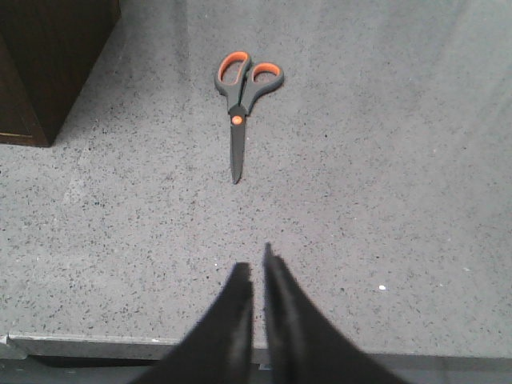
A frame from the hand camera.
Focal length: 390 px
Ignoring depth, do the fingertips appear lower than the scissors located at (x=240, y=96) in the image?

yes

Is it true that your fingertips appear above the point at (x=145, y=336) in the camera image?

yes

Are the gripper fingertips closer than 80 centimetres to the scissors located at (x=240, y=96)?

yes

